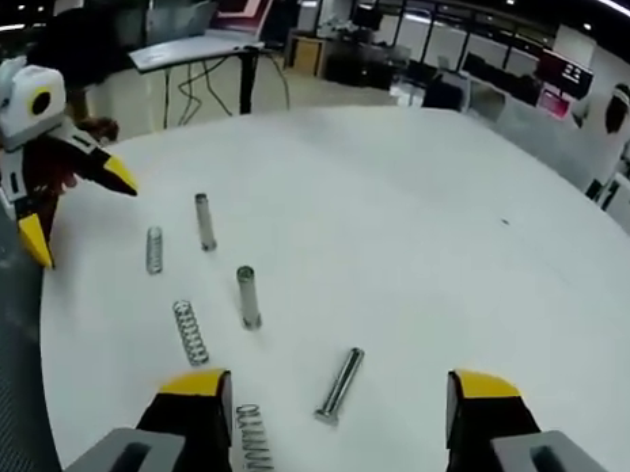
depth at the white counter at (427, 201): 0.388 meters
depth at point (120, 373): 0.159 meters
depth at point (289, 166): 0.413 meters
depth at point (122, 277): 0.226 meters
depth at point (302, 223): 0.315 meters
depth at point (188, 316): 0.208 meters
